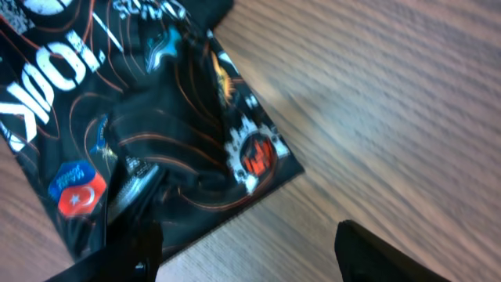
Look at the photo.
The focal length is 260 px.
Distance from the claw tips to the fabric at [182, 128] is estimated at 8.6 centimetres.
